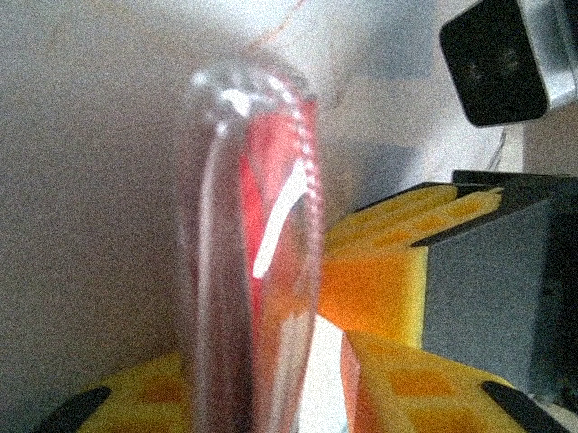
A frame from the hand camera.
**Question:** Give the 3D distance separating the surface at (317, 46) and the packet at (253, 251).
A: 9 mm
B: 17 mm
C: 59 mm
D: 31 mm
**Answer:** C

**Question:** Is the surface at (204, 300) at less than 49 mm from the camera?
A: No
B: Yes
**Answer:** A

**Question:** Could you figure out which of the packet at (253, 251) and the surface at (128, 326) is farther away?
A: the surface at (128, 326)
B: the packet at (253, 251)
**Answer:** B

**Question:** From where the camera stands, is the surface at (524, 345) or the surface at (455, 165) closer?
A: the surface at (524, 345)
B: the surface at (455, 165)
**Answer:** A

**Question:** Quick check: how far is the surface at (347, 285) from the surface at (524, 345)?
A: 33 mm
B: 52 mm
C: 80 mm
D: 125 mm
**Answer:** B

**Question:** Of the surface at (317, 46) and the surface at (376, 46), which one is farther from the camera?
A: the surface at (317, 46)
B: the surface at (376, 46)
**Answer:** B

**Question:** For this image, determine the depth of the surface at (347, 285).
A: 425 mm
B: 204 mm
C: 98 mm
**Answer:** C

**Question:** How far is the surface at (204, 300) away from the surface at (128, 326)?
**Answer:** 17 mm

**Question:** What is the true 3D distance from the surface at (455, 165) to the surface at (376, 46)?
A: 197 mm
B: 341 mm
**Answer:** A

